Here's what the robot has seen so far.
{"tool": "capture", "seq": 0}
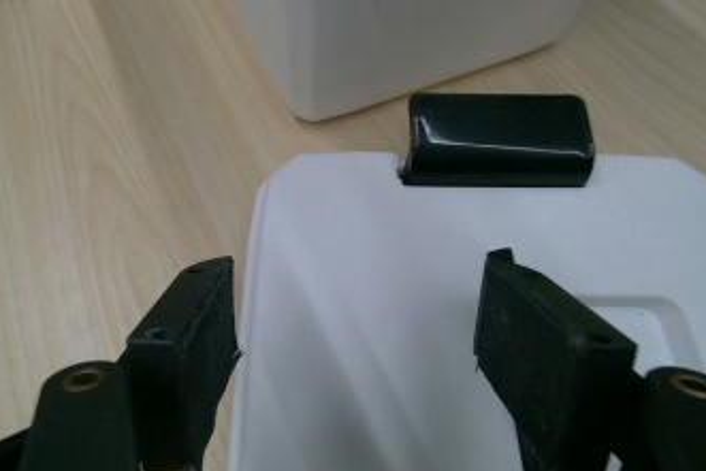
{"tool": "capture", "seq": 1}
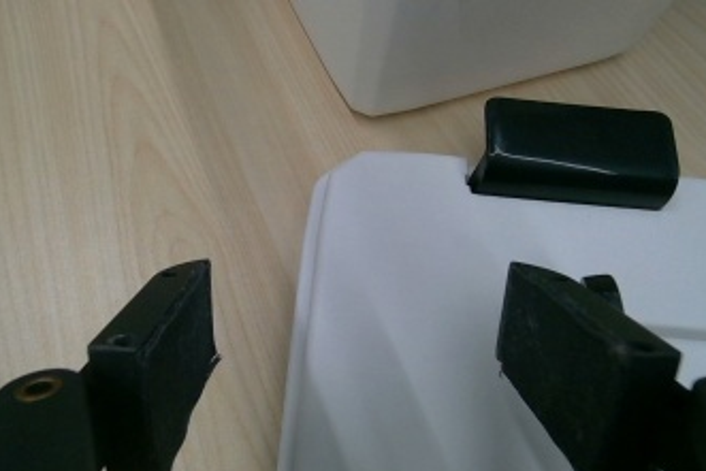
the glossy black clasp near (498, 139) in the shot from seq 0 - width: 35 mm.
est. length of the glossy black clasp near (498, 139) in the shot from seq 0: 65 mm.
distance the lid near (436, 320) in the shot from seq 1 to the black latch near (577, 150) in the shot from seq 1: 78 mm.
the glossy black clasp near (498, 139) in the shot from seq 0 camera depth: 167 mm.
